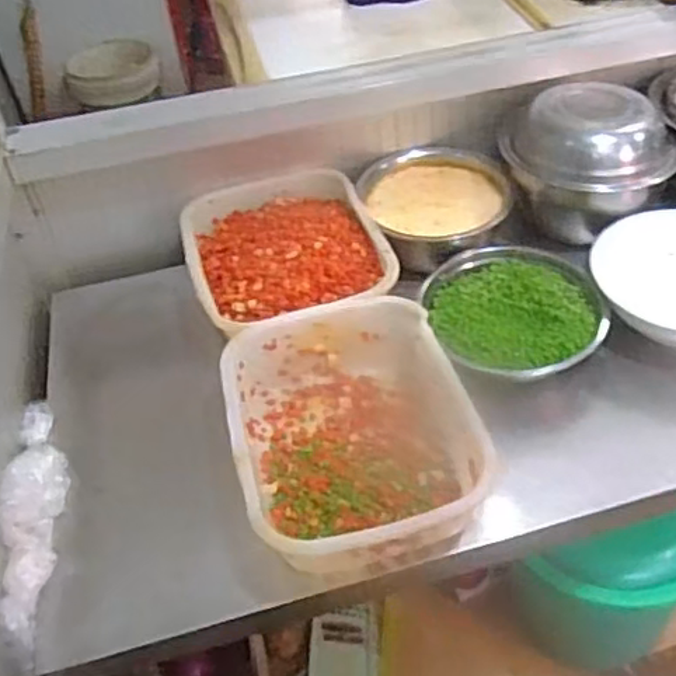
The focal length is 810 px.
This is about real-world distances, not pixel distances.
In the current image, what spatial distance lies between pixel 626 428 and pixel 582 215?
0.346m

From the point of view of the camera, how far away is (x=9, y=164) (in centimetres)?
112.2

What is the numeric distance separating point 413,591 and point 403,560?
546 mm

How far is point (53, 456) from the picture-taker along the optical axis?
3.255 feet

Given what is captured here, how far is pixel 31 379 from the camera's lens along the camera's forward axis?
1.134 m

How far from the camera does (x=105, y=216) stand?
1.263 metres

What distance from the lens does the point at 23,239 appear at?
1.221m

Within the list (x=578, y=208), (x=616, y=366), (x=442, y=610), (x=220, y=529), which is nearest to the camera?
(x=220, y=529)

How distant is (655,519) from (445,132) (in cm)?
65.8

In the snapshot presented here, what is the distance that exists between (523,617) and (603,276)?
2.165 feet

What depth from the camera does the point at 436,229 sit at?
1170mm

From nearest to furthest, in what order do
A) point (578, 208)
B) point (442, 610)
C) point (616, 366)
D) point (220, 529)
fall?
point (220, 529), point (616, 366), point (578, 208), point (442, 610)

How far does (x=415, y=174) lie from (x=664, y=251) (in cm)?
41.4

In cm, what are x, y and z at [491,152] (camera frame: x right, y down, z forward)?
(23.8, -28.8, 122.4)

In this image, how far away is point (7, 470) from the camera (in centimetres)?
95.6

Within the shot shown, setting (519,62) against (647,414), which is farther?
(519,62)

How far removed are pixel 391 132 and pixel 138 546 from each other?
0.699 metres

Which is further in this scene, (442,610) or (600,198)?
(442,610)

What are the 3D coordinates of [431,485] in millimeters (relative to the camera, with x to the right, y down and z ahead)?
(105, 165, 905)

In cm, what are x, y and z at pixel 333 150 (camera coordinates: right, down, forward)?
(-0.7, -29.3, 125.1)

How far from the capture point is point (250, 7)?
4.802 feet

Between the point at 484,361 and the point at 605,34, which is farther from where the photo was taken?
the point at 605,34

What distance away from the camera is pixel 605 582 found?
114.5 centimetres
